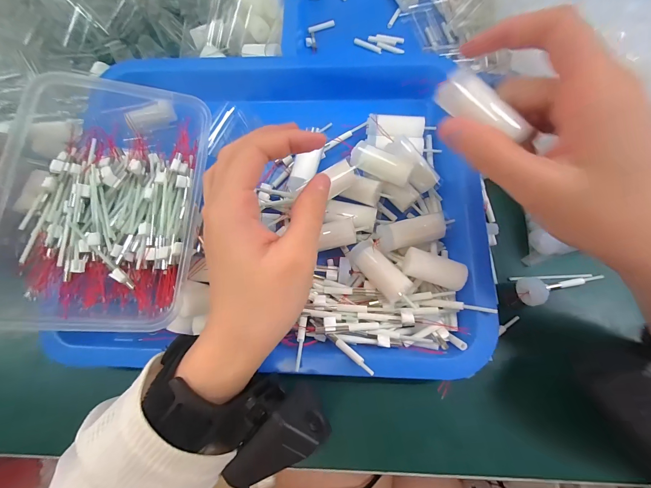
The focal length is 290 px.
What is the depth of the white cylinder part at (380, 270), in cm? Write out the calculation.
Opposite edges: (354, 246), (402, 296)
Real size: about 5.1 cm
Apparent size = sqrt((402 - 354)^2 + (296 - 246)^2) = 69 px
Distance = focal length * real size / apparent size = 290 * 5.1 / 69 = 21.4 cm
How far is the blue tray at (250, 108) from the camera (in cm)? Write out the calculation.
Opposite edges: (40, 337), (498, 337)
Real size: about 38.1 cm
Apparent size = 498 - 40 = 458 px
Distance = focal length * real size / apparent size = 290 * 38.1 / 458 = 24.1 cm
